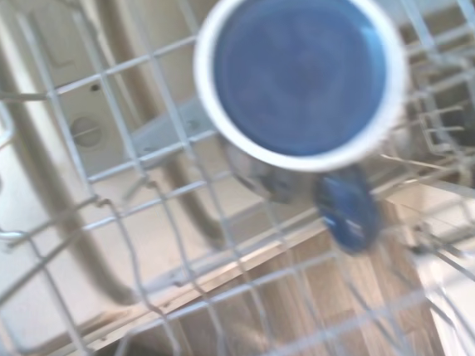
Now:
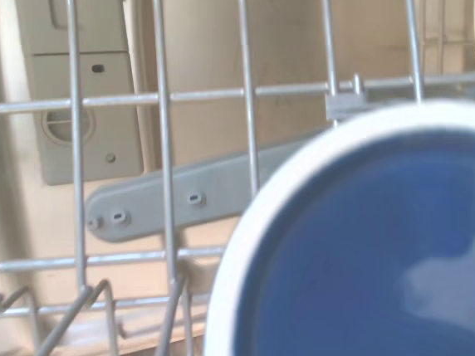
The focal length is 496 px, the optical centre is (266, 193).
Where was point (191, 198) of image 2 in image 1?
[192, 124]
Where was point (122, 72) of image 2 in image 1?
[115, 84]
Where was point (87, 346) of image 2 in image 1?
[153, 300]
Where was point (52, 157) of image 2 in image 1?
[84, 162]
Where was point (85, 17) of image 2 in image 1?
[75, 51]
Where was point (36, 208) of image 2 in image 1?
[83, 205]
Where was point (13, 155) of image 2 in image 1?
[55, 170]
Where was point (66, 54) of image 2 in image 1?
[70, 82]
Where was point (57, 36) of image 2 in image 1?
[60, 71]
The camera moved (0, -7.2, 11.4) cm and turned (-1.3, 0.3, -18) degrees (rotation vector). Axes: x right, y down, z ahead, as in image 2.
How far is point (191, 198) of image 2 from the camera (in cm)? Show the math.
Match in image 1: (192, 124)
Lens distortion: small
Without the rotation = (192, 124) rotated by (1.3, -0.3, 18) degrees = (216, 93)
Disparity in y = 93 − 198 = -105 px
Pixels from centre = 93 − 193 = -100 px
Depth = (focal length × move down − pixels from centre × move ahead) ÷ disparity = (496 × (-7.2) − (-100) × 11.4) ÷ (-105) = (-3571.2 − (-1140)) ÷ (-105) = -2431.2 ÷ (-105) = 23.2 cm
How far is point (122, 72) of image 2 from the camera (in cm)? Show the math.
Match in image 1: (115, 84)
Lens distortion: small
Without the rotation = (115, 84) rotated by (1.3, -0.3, 18) degrees = (154, 30)
Disparity in y = 30 − 72 = -42 px
Pixels from centre = 30 − 193 = -163 px
Depth = (focal length × move down − pixels from centre × move ahead) ÷ disparity = (496 × (-7.2) − (-163) × 11.4) ÷ (-42) = (-3571.2 − (-1858.2)) ÷ (-42) = -1713 ÷ (-42) = 40.8 cm
